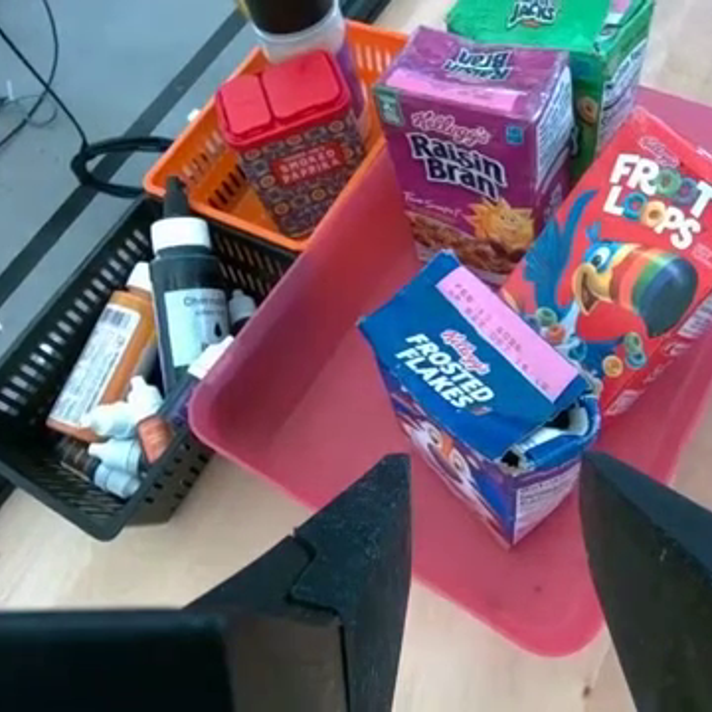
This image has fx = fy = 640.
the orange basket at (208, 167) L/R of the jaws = Left.
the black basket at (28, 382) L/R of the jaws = Left.
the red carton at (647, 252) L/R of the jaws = Right.
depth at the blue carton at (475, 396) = 7.7 inches.
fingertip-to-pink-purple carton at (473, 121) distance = 7.0 inches.
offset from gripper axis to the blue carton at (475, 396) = Right 0.1 inches / down 0.9 inches.
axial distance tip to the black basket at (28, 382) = 7.9 inches.
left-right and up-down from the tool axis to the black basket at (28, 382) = Left 8.4 inches / down 2.5 inches.
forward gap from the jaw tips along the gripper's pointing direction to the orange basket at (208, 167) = 11.4 inches.
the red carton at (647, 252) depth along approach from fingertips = 6.3 inches.
